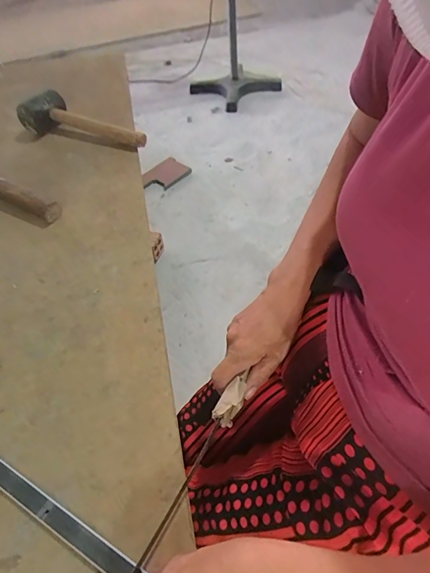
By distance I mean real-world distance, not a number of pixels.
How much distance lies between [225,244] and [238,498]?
101.8 centimetres

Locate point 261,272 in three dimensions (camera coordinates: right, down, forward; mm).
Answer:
(158, -46, 1248)

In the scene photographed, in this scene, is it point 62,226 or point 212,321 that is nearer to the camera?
point 62,226

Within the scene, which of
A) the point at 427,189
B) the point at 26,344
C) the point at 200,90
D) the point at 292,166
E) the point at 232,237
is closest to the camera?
the point at 427,189

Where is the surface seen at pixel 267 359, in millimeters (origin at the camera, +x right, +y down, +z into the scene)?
(53, 73, 368)

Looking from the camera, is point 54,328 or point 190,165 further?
point 190,165

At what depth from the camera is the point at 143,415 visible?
1.222 feet

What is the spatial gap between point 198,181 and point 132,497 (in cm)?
141.9

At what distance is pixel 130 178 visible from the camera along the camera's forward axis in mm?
633

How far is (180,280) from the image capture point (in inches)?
48.04

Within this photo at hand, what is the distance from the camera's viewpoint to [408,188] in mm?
205

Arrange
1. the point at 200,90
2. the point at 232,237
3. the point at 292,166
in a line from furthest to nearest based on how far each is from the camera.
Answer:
the point at 200,90
the point at 292,166
the point at 232,237

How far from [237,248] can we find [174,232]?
0.241 meters

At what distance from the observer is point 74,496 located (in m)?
0.329

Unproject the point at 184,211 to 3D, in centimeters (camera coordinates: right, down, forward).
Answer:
(-11.8, -29.6, 144.8)

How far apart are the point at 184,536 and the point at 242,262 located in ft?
3.353

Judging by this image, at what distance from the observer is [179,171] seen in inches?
64.54

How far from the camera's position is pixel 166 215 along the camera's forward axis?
1.436 metres

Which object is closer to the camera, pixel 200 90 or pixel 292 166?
pixel 292 166

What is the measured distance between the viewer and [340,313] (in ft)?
1.114

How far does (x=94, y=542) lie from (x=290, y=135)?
6.010 ft

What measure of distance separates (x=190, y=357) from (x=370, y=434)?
2.665ft

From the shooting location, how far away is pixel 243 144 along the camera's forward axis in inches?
69.71
